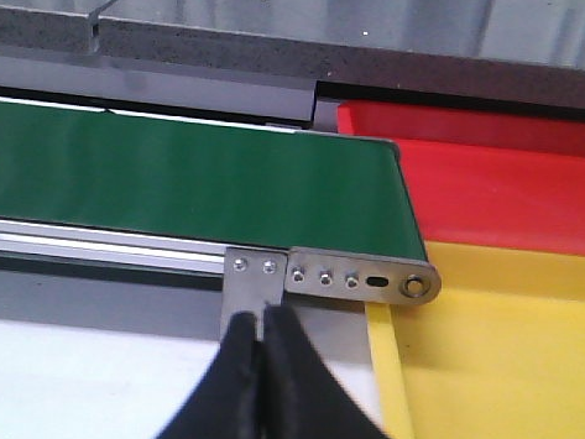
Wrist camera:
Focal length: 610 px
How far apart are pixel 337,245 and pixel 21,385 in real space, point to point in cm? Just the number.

18.0

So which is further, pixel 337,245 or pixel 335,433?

pixel 337,245

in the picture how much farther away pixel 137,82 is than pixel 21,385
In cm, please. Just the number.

30.5

